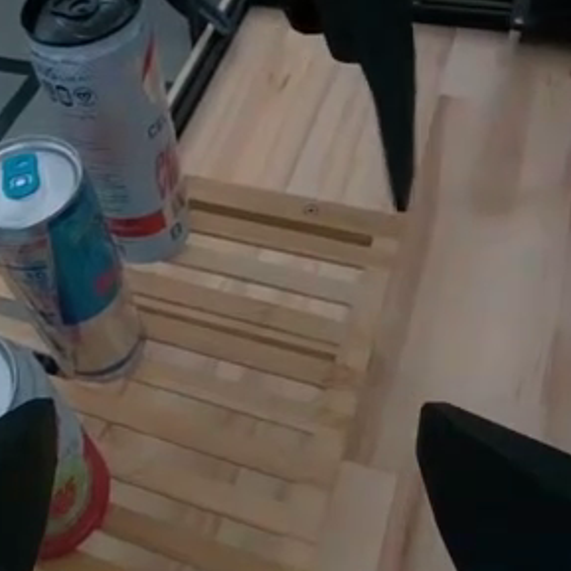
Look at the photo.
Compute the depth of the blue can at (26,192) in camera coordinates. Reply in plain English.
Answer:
Relative to the camera, the blue can at (26,192) sits at a depth of 24.8 cm.
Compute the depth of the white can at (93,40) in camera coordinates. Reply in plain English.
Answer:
Relative to the camera, the white can at (93,40) sits at a depth of 26.0 cm.
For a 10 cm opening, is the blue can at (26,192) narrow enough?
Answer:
yes
